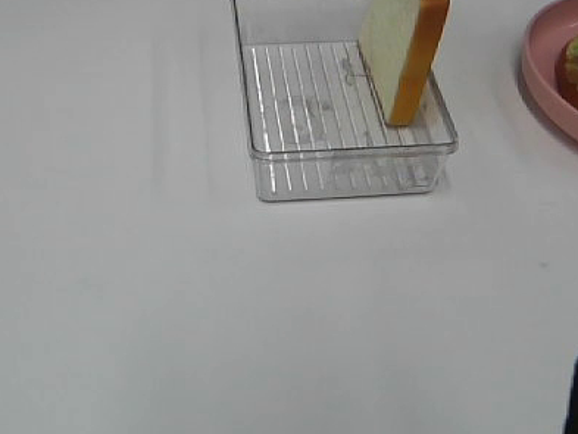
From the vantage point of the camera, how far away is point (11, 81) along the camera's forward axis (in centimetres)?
54.8

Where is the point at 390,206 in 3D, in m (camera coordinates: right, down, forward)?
(0.067, -0.007, 0.482)

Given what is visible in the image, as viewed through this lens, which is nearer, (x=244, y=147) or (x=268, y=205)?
(x=268, y=205)

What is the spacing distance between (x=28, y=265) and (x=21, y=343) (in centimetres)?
5.4

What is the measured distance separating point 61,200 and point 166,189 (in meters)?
0.068

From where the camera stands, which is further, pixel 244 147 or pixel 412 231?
pixel 244 147

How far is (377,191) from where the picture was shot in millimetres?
486

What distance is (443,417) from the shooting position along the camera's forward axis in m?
0.384

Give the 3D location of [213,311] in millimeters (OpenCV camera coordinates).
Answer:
(-44, 55, 421)

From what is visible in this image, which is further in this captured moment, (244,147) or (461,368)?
(244,147)

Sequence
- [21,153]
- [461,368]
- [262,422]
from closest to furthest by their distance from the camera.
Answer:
[262,422] < [461,368] < [21,153]

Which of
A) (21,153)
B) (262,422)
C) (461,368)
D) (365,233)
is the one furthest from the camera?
(21,153)

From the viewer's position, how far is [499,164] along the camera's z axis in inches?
20.24

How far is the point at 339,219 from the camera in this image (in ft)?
1.548

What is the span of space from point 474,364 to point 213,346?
0.145 m

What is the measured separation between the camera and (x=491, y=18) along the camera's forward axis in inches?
24.90

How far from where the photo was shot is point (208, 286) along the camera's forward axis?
0.433 m

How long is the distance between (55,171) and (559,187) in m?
0.343

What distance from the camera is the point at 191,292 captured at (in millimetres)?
429

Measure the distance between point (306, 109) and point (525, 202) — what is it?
0.562ft

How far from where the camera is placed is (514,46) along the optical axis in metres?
0.608

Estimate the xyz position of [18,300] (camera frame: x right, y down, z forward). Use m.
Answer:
(-0.157, 0.049, 0.419)

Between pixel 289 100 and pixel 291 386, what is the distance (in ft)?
0.794
